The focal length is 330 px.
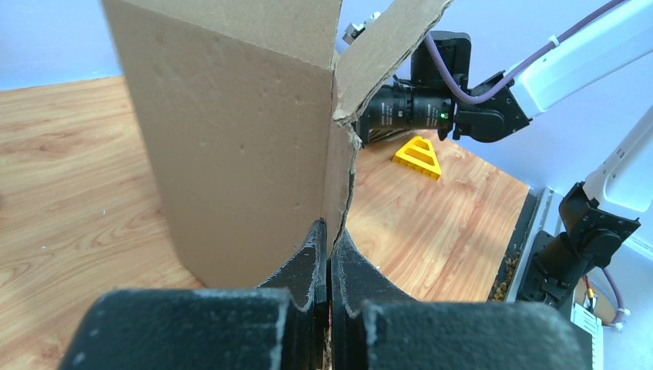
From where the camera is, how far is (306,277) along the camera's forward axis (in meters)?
0.084

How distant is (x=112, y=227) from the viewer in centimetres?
36.4

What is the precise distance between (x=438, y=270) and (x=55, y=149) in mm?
531

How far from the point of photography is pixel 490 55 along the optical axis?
73.0cm

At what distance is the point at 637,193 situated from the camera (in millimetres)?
401

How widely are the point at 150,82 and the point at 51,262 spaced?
0.804 feet

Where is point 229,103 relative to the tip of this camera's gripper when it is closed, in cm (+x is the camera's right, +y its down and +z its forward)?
(-5.0, -6.0, 1.6)

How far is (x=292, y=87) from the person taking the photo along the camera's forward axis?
0.457 feet

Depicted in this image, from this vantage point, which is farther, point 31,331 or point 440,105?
point 440,105

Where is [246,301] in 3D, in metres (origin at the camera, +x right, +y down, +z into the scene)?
(-0.009, 0.011, 0.033)

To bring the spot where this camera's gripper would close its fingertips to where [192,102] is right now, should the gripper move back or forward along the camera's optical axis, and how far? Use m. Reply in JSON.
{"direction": "forward", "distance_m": 0.032}

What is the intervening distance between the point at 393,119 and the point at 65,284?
393 mm

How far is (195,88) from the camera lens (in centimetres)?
17.5

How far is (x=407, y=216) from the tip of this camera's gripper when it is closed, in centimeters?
40.2

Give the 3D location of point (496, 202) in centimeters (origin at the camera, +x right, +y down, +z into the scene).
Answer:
(31.9, 2.7, 64.6)

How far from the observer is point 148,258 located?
349mm

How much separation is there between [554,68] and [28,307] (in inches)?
22.17

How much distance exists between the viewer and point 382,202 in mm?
541

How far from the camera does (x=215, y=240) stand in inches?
10.33

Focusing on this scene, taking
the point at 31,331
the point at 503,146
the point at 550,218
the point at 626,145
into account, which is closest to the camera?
the point at 31,331

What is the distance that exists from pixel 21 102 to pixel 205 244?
1.388 feet

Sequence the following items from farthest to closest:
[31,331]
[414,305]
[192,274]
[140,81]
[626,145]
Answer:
[626,145] → [192,274] → [31,331] → [140,81] → [414,305]

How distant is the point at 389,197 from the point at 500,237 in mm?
202

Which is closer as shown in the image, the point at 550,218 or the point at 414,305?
the point at 414,305

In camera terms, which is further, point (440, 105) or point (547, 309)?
point (440, 105)

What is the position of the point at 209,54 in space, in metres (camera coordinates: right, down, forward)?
(-0.058, -0.063, 0.156)

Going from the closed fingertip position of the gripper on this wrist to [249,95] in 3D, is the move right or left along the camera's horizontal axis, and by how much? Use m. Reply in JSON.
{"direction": "left", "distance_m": 0.038}
